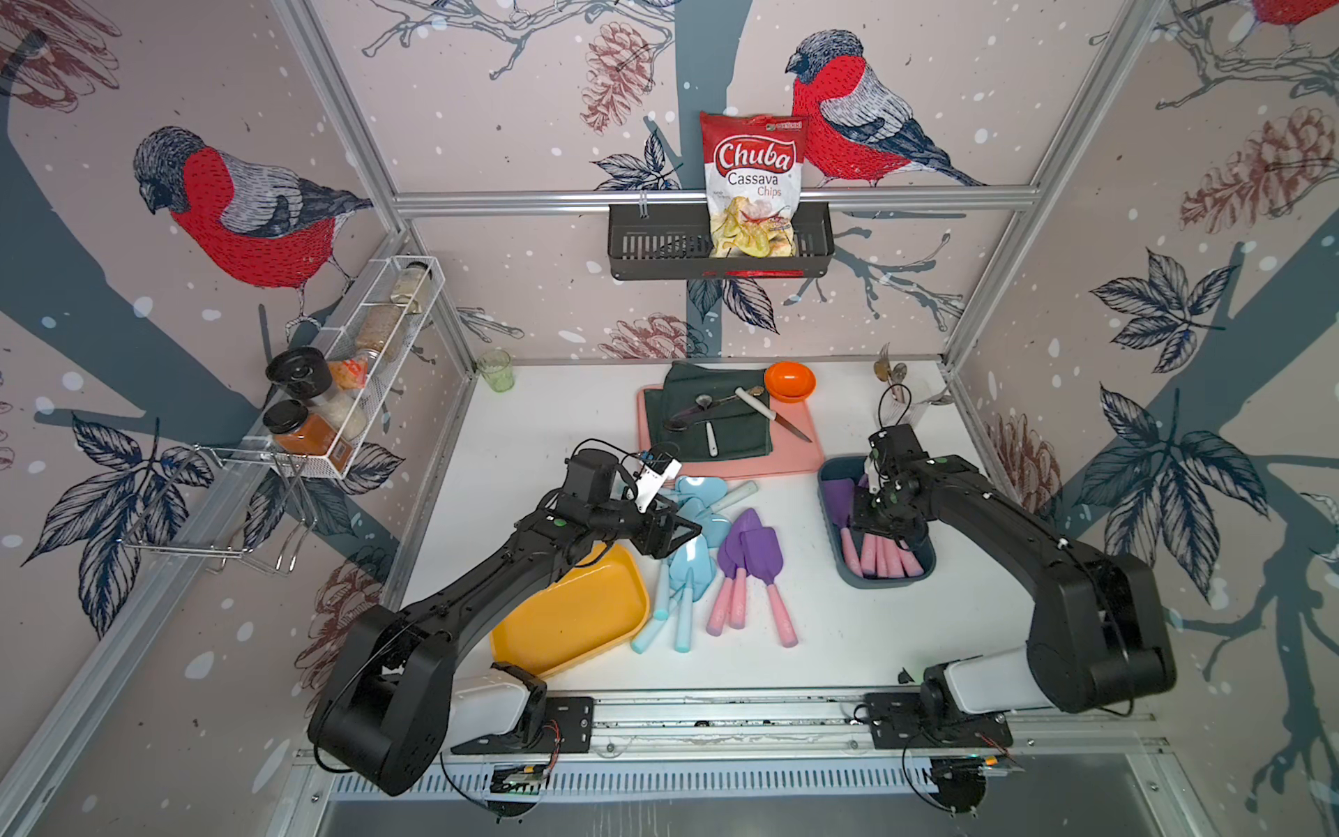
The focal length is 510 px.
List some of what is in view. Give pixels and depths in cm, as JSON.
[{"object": "white handled knife", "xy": [743, 395], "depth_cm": 114.0}, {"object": "dark green cloth", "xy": [693, 395], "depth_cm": 115.6}, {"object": "small green glass", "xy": [495, 365], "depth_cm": 118.6}, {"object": "orange bowl", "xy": [784, 381], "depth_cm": 112.8}, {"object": "pink cutting board", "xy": [797, 447], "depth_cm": 106.7}, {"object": "white wire spice rack", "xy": [344, 384], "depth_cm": 69.6}]
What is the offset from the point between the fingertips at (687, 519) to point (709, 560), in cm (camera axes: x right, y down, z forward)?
3.9, 9.1, 8.3
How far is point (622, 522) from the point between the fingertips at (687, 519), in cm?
13.4
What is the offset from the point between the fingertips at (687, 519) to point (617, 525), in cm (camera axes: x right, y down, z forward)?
-10.0, -1.5, -9.9
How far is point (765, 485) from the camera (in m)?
1.003
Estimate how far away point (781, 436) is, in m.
1.090
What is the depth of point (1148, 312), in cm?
73.8
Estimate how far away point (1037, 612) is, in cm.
46.3
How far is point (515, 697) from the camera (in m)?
0.620
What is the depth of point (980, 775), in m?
0.704
